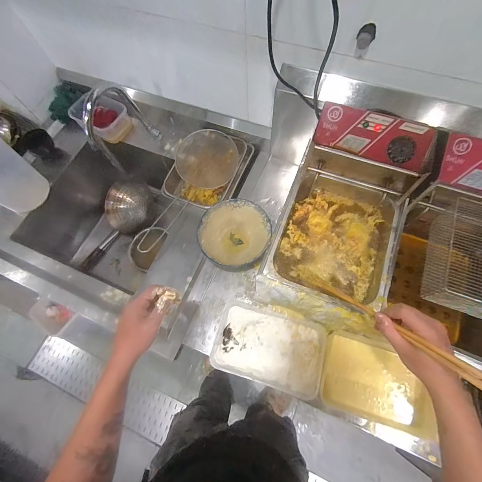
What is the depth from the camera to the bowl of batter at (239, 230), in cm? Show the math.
Edge pixels: (197, 233), (272, 233)
True span across the view: about 21.5 cm
Apparent span = 272 - 197 = 75 px
Focal length: about 250 px
Distance from the camera = focal length * true span / apparent span = 250 * 21.5 / 75 = 71.7 cm
